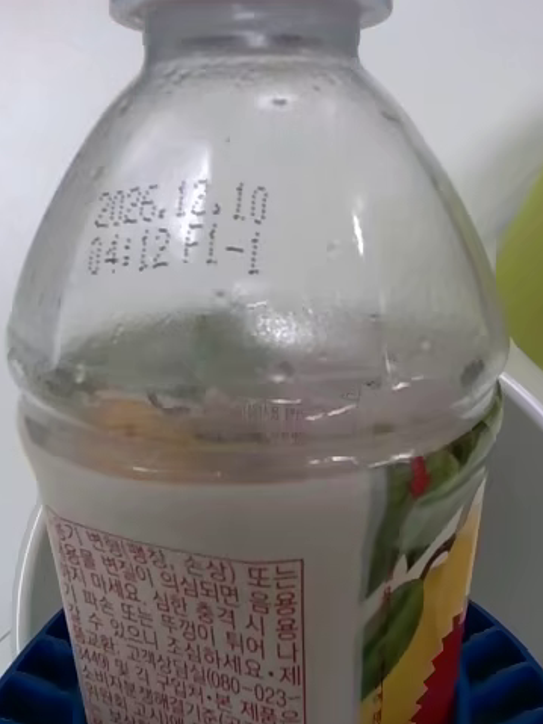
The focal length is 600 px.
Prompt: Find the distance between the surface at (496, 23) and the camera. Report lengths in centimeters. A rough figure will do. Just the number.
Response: 49

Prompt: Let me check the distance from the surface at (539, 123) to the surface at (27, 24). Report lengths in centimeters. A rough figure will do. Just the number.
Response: 42

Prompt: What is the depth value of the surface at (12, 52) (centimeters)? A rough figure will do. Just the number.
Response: 50

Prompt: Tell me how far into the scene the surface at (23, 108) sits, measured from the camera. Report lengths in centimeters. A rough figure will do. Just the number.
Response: 49

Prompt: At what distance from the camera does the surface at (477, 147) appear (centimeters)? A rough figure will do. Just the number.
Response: 47

